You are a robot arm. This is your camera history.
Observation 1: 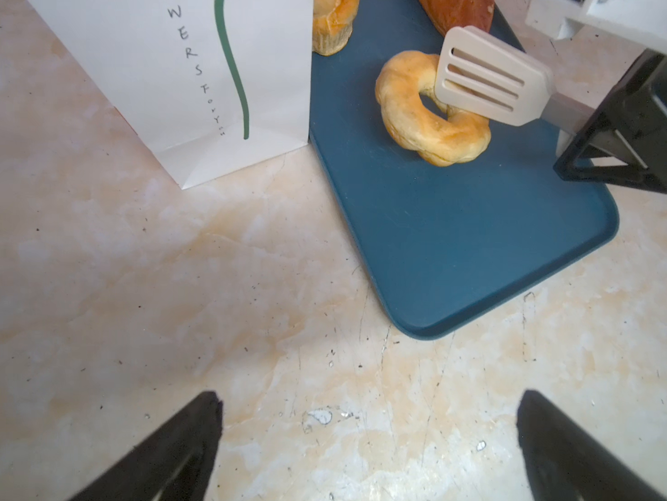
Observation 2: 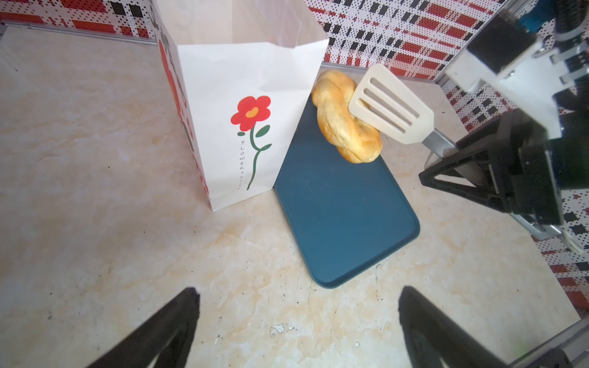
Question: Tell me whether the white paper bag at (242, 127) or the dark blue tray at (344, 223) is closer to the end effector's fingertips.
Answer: The white paper bag

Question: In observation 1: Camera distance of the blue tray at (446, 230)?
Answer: Approximately 0.278 meters

